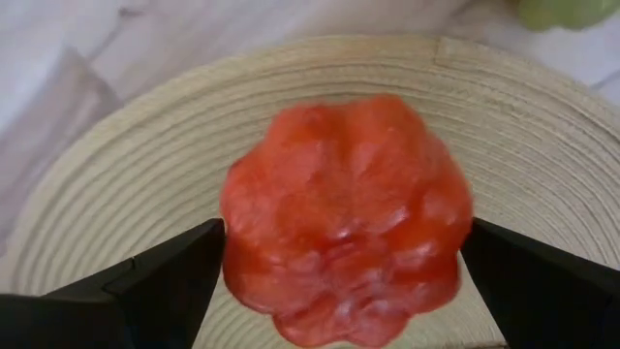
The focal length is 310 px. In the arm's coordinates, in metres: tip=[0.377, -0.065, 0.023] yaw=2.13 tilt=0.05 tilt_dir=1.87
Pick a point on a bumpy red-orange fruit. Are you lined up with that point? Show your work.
Bumpy red-orange fruit: pixel (346, 218)
Spot straight below the gripper: (341, 232)
Offset right in the picture ≈ -0.002 m
Offset up in the picture ≈ 0.019 m
Picture right, in the arm's axes = (cos(yaw), sin(yaw)) = (cos(2.13), sin(2.13)) = (-0.531, 0.848)
Picture up, in the arm's axes = (-sin(yaw), cos(yaw)) = (-0.848, -0.531)
Move = offset right × picture right + offset up × picture up = -0.002 × (-0.531, 0.848) + 0.019 × (-0.848, -0.531) = (-0.015, -0.012) m
Target = tip + move = (0.377, -0.065) + (-0.015, -0.012) = (0.362, -0.077) m
Length of the move = √((-0.015)² + (-0.012)²) = 0.019 m
Lined up (within 0.02 m)? 0.019 < 0.02, so yes
